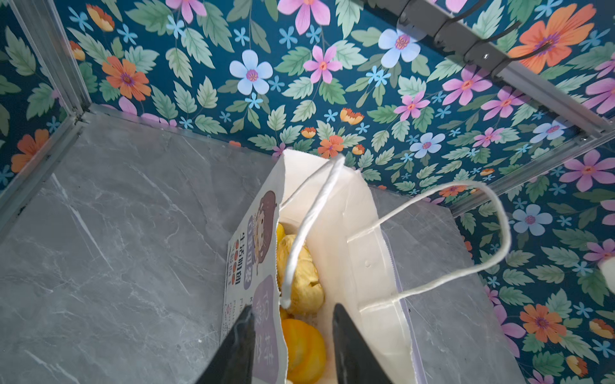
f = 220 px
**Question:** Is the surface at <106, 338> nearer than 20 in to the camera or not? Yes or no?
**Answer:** yes

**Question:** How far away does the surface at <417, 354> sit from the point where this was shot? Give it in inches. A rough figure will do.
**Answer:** The camera is 19 in from the surface at <417, 354>.

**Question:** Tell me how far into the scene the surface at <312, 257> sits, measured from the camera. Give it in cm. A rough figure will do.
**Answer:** It's 33 cm away.

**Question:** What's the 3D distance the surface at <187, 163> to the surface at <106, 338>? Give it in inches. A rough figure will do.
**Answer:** My estimate is 13 in.

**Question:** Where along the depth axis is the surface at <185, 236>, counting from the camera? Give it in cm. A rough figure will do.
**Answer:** Roughly 41 cm.

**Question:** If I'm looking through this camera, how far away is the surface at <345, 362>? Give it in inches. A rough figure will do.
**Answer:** Close to 3 in.

